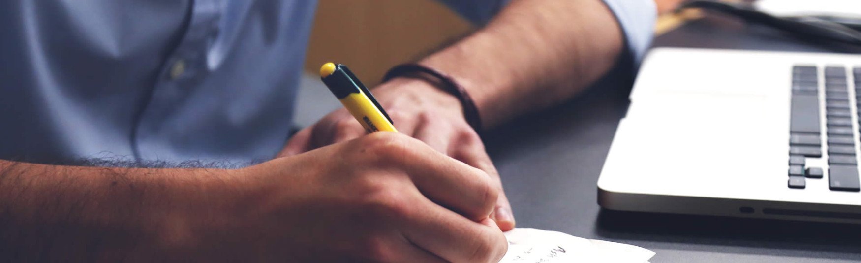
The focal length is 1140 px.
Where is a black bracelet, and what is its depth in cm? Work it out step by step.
Pixel: (441, 84)
Endpoints: (398, 65), (480, 115)
Size in the image = √((480 - 398)² + (115 - 65)²) = 96 px
Actual size ≈ 6.7 cm
Distance from the camera = focal length · actual size / size in the image = 1140 · 6.7 / 96 = 79.6 cm
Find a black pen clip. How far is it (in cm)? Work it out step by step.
Pixel: (365, 90)
Endpoints: (340, 64), (393, 124)
Size in the image = √((393 - 340)² + (124 - 64)²) = 80 px
Actual size ≈ 4.1 cm
Distance from the camera = focal length · actual size / size in the image = 1140 · 4.1 / 80 = 58.4 cm
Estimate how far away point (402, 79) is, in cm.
80.6
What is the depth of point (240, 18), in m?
0.91
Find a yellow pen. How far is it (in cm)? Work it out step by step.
Pixel: (355, 97)
Endpoints: (323, 64), (392, 131)
Size in the image = √((392 - 323)² + (131 - 64)²) = 96 px
Actual size ≈ 4.8 cm
Distance from the camera = focal length · actual size / size in the image = 1140 · 4.8 / 96 = 57.0 cm
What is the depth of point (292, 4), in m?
0.96
